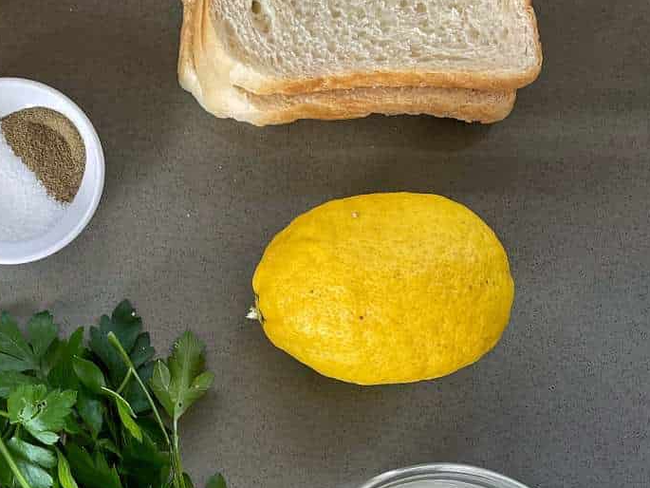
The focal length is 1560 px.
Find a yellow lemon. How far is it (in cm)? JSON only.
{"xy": [384, 287], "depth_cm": 48.6}
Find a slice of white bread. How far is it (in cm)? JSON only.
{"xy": [287, 103], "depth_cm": 52.7}
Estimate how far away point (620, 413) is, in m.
0.543
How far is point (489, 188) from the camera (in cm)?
54.9
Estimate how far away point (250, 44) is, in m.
0.518
